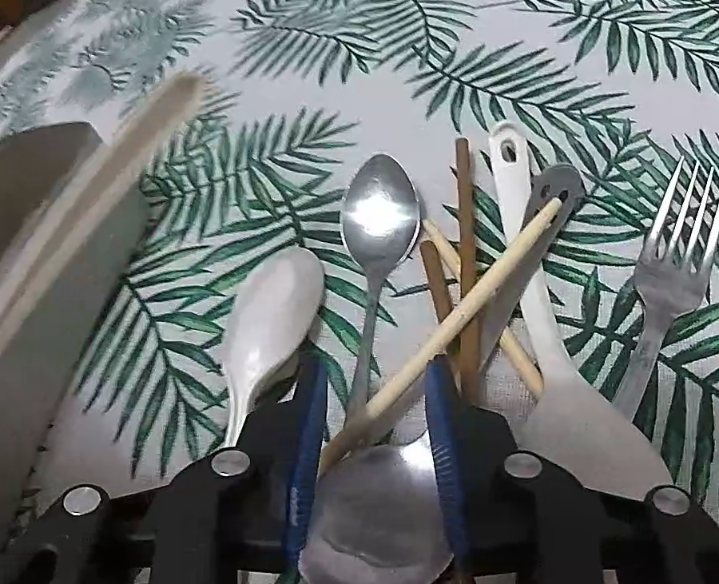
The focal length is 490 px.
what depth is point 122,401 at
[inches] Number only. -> 6.8
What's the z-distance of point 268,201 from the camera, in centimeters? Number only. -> 20.9
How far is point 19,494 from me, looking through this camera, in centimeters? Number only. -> 15.6
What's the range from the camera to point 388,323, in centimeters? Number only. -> 16.3
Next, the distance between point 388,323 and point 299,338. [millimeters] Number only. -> 30
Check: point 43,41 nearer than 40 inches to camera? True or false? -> True.
